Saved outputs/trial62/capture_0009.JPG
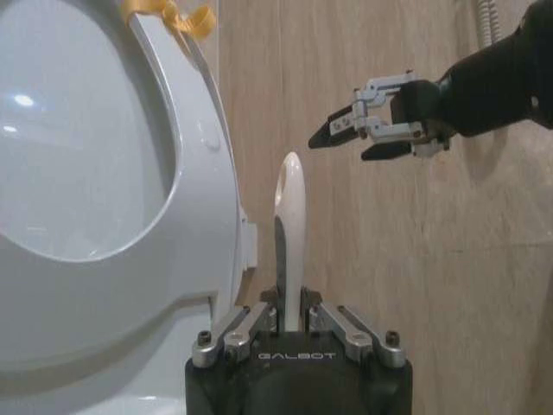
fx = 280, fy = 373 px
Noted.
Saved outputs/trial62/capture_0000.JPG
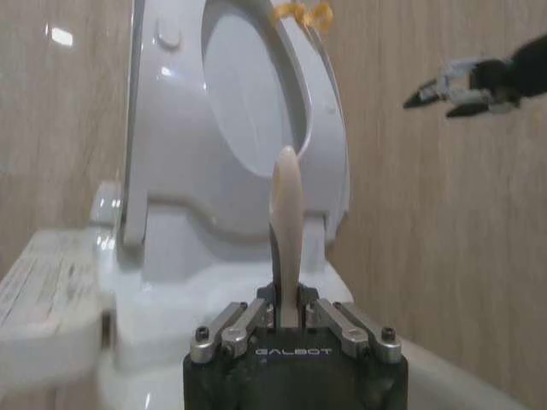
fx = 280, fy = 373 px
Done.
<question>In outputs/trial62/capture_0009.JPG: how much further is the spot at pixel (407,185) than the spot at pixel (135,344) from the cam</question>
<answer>Approximately 23.1cm.</answer>
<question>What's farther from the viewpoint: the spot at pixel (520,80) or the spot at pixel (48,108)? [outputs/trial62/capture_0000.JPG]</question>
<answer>Looks like the spot at pixel (48,108).</answer>
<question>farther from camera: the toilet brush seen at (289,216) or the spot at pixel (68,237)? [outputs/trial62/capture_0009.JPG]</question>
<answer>The spot at pixel (68,237), it's more distant.</answer>
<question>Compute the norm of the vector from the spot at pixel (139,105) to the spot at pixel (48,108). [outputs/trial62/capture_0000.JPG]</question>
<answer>Looks like 41.5cm.</answer>
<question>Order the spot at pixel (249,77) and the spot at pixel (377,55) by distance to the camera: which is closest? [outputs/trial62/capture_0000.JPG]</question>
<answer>The spot at pixel (249,77) is closer to the camera.</answer>
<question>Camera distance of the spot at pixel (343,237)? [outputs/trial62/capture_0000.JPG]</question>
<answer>91.8cm.</answer>
